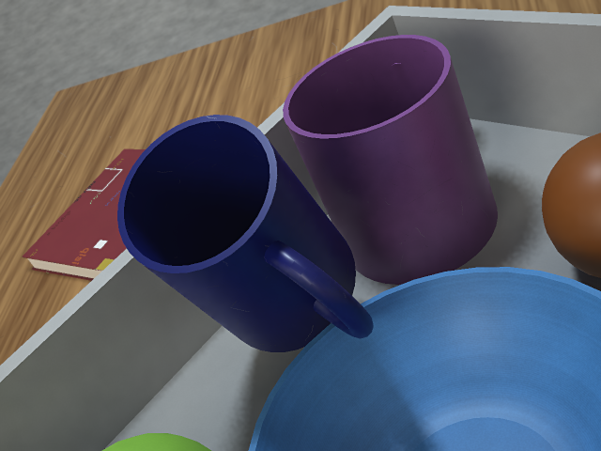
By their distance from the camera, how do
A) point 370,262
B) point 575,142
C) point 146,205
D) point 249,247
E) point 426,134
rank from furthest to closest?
1. point 575,142
2. point 370,262
3. point 426,134
4. point 146,205
5. point 249,247

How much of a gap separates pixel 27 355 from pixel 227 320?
0.329 ft

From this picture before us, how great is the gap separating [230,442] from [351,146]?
15.0cm

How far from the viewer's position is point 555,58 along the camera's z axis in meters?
0.456

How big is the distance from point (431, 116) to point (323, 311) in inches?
4.01

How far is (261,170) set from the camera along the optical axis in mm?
379

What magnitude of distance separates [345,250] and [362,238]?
1.67 inches

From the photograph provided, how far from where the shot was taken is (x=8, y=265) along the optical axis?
0.619 meters

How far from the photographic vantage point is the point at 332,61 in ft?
1.477

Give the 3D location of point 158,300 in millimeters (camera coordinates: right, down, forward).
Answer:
(-73, 38, 439)

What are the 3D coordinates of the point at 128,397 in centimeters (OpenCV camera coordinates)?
(-8.8, 8.8, 43.9)

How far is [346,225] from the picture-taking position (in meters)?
0.434

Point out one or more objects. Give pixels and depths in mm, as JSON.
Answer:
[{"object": "mug", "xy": [398, 165], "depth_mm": 396}]

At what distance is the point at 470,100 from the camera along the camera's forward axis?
0.521 meters

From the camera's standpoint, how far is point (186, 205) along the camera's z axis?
1.257 ft

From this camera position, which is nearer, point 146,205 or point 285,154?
point 146,205

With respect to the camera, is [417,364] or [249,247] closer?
[249,247]

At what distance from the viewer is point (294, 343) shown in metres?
0.388
